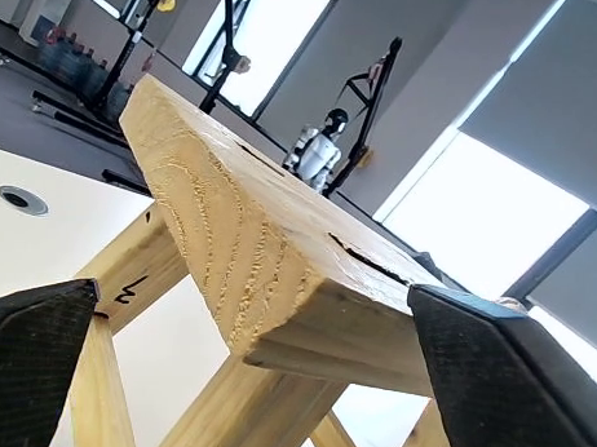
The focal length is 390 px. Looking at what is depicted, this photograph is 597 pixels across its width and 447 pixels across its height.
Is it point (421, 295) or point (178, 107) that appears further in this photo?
point (178, 107)

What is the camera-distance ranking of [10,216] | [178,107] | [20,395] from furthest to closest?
[10,216]
[178,107]
[20,395]

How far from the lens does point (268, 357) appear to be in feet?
0.252

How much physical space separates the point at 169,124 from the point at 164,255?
0.070 meters

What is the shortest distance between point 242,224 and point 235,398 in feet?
0.163

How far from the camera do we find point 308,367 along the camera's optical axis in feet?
0.282

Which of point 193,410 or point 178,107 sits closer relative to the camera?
point 193,410

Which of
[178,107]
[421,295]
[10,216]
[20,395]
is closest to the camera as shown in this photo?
[20,395]

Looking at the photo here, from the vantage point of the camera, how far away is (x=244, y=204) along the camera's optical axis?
97 millimetres

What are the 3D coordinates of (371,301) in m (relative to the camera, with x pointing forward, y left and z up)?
(0.084, -0.016, -0.017)

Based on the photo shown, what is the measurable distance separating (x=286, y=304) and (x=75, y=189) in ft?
1.962

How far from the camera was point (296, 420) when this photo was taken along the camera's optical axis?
109 millimetres

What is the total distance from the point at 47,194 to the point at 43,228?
0.088m

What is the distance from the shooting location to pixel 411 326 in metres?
0.100

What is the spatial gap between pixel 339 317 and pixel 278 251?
19 millimetres

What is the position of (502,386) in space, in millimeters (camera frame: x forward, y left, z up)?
(65, -33, -27)

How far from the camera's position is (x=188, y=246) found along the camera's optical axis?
0.106m

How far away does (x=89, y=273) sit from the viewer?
190 mm

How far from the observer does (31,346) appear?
67 millimetres

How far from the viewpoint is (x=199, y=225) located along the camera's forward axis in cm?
10.7

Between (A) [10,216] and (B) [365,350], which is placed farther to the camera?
(A) [10,216]

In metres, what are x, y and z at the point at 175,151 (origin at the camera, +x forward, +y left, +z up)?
(0.133, 0.042, 0.024)

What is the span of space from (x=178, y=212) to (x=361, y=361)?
0.220 feet
